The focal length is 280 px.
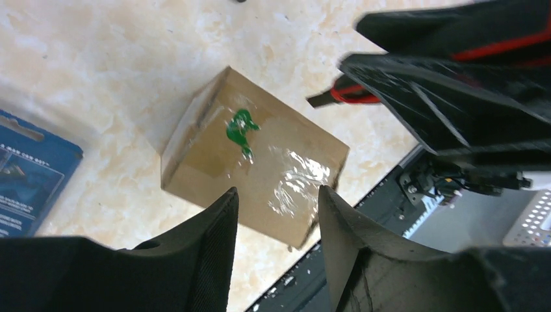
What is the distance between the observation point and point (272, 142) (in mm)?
203

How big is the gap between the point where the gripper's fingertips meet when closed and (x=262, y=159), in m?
0.056

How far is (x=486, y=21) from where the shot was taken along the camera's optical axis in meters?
0.109

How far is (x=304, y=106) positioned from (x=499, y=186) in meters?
0.307

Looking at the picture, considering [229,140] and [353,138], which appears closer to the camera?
[229,140]

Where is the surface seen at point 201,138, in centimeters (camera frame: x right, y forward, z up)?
(-5.2, 18.5, 1.1)

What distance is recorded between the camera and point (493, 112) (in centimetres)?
12.5

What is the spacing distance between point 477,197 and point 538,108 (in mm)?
596

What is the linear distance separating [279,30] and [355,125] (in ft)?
0.613

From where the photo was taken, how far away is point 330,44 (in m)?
0.421

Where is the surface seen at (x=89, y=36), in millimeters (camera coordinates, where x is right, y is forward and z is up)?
(-207, 301, 130)

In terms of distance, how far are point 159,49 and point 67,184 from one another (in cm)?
18.3

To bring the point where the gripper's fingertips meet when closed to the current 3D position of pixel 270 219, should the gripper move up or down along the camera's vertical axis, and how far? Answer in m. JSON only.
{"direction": "down", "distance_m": 0.028}

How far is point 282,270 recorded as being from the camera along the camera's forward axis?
1.396 feet

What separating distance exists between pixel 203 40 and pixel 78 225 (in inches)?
10.25

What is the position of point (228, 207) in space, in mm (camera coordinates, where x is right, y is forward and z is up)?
(-21, 113, -21)

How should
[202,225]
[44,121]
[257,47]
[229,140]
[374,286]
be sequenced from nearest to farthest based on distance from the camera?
[374,286], [202,225], [229,140], [44,121], [257,47]

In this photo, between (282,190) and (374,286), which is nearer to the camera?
(374,286)

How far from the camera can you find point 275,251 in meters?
0.418

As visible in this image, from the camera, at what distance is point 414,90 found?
0.137 m

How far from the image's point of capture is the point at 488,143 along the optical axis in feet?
0.429

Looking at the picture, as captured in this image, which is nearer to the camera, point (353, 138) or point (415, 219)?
point (353, 138)

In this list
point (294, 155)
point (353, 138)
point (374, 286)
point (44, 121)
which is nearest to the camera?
point (374, 286)

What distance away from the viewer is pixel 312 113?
0.420 m

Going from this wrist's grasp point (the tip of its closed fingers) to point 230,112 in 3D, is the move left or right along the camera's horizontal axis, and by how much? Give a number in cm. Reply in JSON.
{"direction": "left", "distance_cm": 3.3}

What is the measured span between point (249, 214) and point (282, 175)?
0.037m

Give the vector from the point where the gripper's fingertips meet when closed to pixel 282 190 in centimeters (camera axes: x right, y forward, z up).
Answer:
(0.2, 6.1, -0.7)
